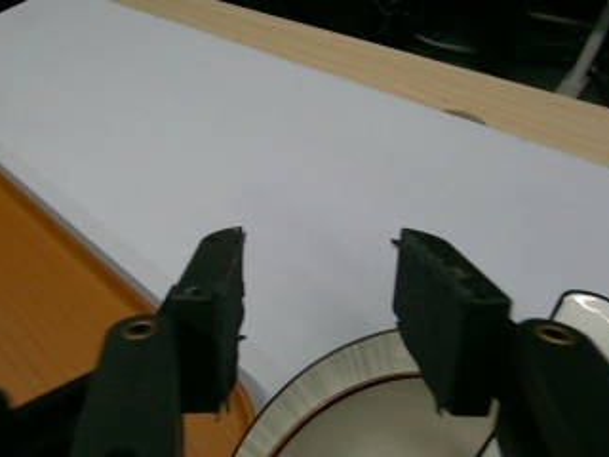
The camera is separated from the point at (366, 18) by 53.5 inches.
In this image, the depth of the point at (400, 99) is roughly 12.6 inches.
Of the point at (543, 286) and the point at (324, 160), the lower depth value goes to the point at (543, 286).
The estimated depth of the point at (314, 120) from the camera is 12.1 inches.
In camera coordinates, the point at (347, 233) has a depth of 9.5 inches.
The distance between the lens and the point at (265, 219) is 9.9 inches.
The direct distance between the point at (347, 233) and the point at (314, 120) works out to 4.2 inches.
